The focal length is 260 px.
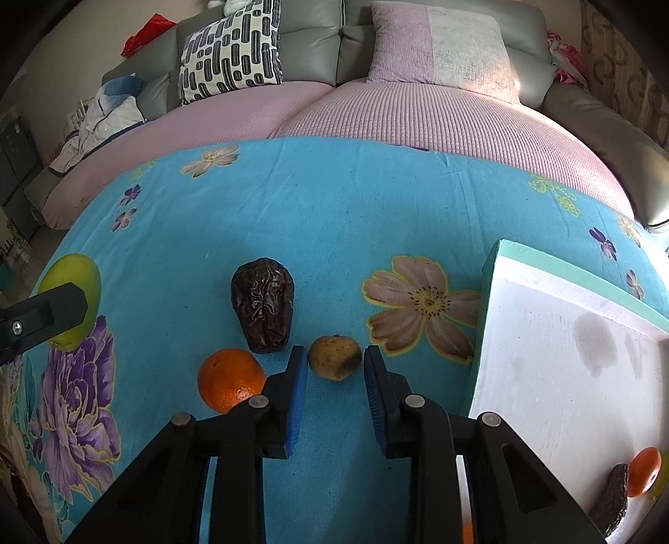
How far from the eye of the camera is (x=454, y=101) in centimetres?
35.6

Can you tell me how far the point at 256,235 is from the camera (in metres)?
0.192

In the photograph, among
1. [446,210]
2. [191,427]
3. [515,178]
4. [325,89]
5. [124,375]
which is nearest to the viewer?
[191,427]

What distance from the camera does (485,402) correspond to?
107 millimetres

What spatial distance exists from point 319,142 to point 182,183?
17.6 centimetres

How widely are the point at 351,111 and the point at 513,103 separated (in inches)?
18.21

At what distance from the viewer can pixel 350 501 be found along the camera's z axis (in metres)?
0.090

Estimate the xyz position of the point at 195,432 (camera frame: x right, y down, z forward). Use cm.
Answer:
(-4.2, 4.5, 6.2)

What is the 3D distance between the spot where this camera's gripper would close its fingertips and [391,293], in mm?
54

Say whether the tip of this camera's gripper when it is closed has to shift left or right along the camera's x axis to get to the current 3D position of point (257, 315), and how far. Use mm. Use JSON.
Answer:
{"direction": "left", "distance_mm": 41}

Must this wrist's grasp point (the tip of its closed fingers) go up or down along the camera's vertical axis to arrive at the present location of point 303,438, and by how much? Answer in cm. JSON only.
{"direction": "down", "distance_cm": 3.8}

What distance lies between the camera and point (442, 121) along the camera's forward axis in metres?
0.303

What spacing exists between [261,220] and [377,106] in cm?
32.1

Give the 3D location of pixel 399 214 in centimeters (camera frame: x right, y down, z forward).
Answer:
(5.3, -5.8, 19.3)

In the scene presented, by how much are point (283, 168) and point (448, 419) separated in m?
0.260

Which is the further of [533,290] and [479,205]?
[479,205]

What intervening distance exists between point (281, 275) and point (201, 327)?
0.066m

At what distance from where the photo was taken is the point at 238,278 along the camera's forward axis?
0.138 meters

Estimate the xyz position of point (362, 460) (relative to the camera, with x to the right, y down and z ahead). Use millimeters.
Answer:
(14, 83, 102)

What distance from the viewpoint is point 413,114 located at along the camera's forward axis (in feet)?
1.048

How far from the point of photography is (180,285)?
6.78 inches

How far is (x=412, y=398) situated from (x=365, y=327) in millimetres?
68

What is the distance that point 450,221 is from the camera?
7.28 inches

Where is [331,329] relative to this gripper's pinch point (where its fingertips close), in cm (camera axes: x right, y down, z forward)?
(-0.2, -1.2, 1.6)

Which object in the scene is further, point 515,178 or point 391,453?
point 515,178

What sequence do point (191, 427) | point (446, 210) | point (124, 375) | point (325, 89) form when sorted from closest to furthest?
point (191, 427) → point (124, 375) → point (446, 210) → point (325, 89)

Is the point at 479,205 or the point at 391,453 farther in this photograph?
the point at 479,205
